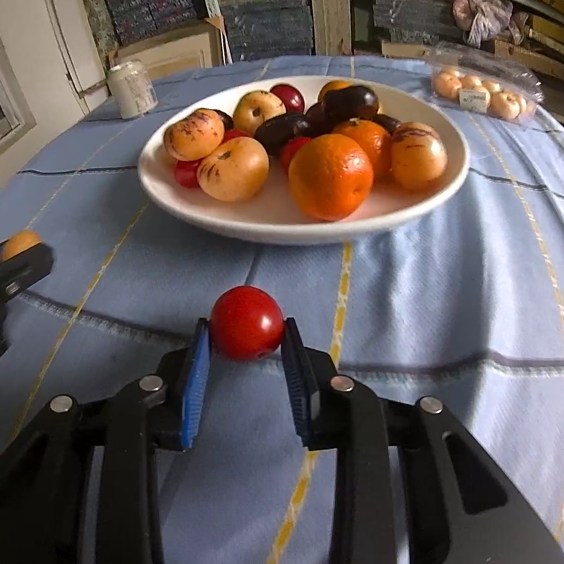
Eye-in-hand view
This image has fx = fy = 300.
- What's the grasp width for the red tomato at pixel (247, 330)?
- Something like 1.1 inches.
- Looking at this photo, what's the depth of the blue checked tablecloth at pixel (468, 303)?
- Approximately 4.8 inches.
